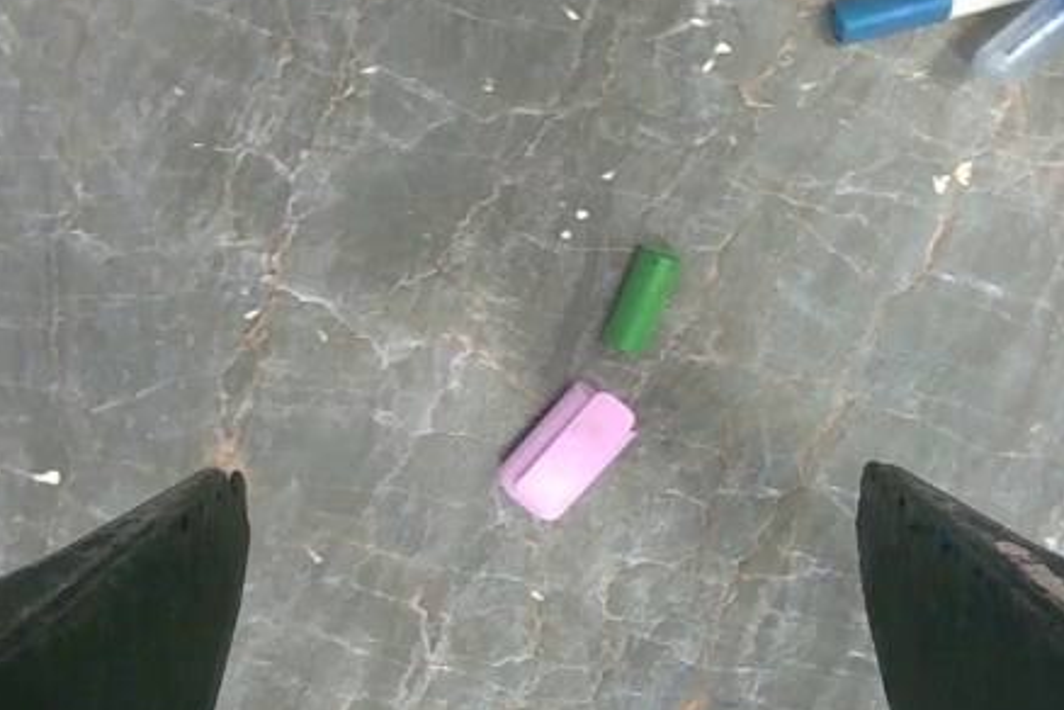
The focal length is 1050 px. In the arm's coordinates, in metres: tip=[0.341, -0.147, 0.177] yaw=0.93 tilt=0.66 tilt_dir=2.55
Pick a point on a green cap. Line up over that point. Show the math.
Green cap: at (654, 266)
Spot straight below the gripper: (573, 292)
Gap right in the image: about 0.023 m
Gap up in the image: about 0.010 m
Image right, in the arm's axes = (cos(yaw), sin(yaw)) = (cos(0.93), sin(0.93)) = (0.598, 0.802)
Image up, in the arm's axes = (-sin(yaw), cos(yaw)) = (-0.802, 0.598)
Move = gap right * image right + gap up * image up = 0.023 * (0.598, 0.802) + 0.010 * (-0.802, 0.598) = (0.006, 0.024) m
Target = tip + move = (0.341, -0.147) + (0.006, 0.024) = (0.347, -0.123) m
Length of the move = sqrt(0.006^2 + 0.024^2) = 0.025 m
Already lined up (within 0.02 m)? 0.025 >= 0.02, so no
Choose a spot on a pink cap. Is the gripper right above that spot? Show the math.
Pink cap: at (562, 458)
Spot straight below the gripper: (573, 292)
Gap right in the image: about -0.003 m
Gap up in the image: about -0.046 m
Image right, in the arm's axes = (cos(yaw), sin(yaw)) = (cos(0.93), sin(0.93)) = (0.598, 0.802)
Image up, in the arm's axes = (-sin(yaw), cos(yaw)) = (-0.802, 0.598)
Move = gap right * image right + gap up * image up = -0.003 * (0.598, 0.802) + (-0.046) * (-0.802, 0.598) = (0.035, -0.030) m
Target = tip + move = (0.341, -0.147) + (0.035, -0.030) = (0.376, -0.177) m
Length of the move = sqrt(0.035^2 + (-0.030)^2) = 0.046 m
Lined up (within 0.02 m)? 0.046 >= 0.02, so no
